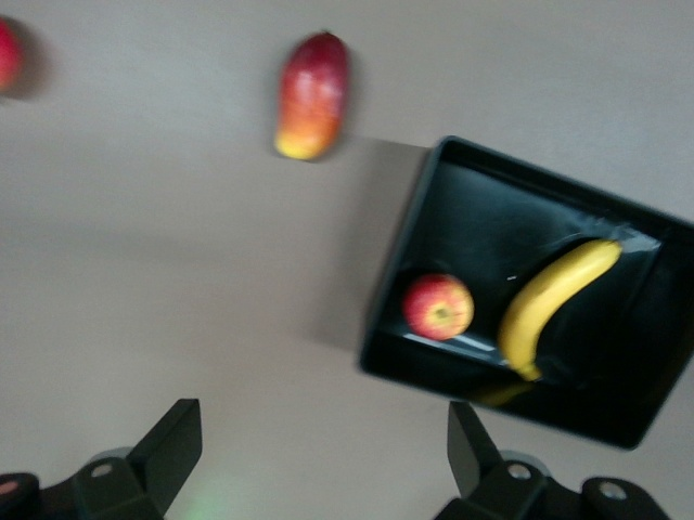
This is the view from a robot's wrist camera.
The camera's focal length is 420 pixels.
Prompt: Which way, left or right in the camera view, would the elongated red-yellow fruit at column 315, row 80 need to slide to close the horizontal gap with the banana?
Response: right

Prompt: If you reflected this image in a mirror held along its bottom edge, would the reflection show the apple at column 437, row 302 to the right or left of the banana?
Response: left

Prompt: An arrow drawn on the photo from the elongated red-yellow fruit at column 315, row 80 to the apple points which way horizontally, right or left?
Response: right

